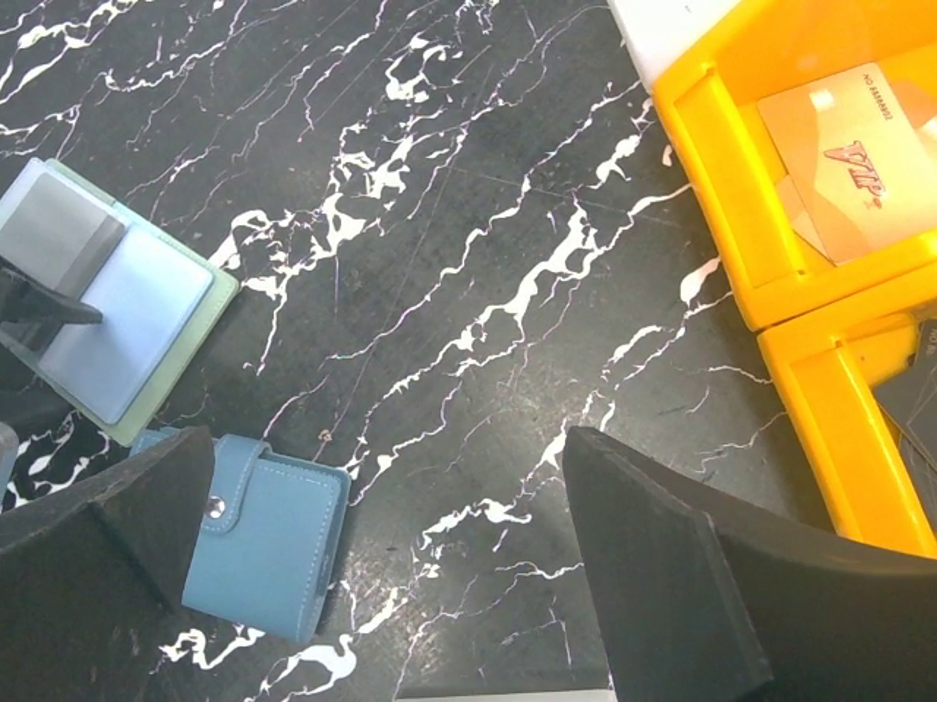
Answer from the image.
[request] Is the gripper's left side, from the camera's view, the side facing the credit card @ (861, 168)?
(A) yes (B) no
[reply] (B)
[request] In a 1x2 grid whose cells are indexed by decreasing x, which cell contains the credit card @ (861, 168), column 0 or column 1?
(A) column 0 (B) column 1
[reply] (A)
